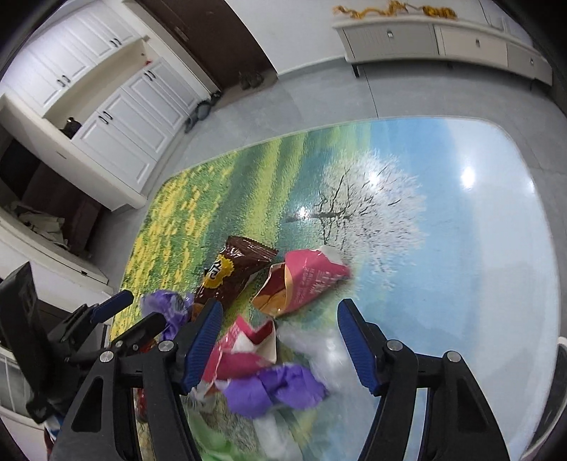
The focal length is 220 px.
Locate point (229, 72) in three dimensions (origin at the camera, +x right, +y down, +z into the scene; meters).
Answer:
(-0.582, -2.024, 1.884)

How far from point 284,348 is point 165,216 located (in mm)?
307

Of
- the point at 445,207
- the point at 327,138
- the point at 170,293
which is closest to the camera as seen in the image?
the point at 445,207

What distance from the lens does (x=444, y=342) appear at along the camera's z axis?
0.106 metres

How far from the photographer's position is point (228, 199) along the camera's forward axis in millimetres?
270

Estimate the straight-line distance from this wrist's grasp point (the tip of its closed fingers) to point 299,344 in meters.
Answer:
0.048

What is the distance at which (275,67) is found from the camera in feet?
4.446

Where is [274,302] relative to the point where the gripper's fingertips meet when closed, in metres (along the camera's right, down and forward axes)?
(-0.005, 0.005, 0.030)

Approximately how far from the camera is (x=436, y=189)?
148 millimetres

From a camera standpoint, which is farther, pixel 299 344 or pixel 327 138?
pixel 327 138

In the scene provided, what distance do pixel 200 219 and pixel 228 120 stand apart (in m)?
1.666

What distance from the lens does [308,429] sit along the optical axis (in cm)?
12.1

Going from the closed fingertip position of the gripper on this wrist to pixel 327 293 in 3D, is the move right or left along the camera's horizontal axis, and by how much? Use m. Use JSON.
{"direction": "right", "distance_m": 0.036}

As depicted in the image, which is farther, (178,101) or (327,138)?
(178,101)

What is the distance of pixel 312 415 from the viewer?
126 mm

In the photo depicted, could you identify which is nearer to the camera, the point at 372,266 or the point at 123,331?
the point at 372,266

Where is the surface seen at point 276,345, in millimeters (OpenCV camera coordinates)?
(-2, 78, 161)

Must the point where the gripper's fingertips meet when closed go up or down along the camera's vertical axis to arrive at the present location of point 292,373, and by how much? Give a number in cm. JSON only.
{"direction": "down", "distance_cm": 4.6}

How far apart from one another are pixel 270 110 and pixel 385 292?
1514 mm

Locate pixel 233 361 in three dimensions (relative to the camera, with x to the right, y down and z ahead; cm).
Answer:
(-3.2, 7.9, 13.4)

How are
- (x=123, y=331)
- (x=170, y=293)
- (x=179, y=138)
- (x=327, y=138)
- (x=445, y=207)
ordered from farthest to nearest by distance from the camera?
(x=179, y=138), (x=123, y=331), (x=327, y=138), (x=170, y=293), (x=445, y=207)

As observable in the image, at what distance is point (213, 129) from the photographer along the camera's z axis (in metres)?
1.611

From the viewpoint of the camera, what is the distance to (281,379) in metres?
0.126

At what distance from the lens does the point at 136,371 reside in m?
0.060

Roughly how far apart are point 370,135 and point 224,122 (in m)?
1.739

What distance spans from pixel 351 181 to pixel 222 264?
0.141 m

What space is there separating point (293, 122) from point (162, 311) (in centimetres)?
121.2
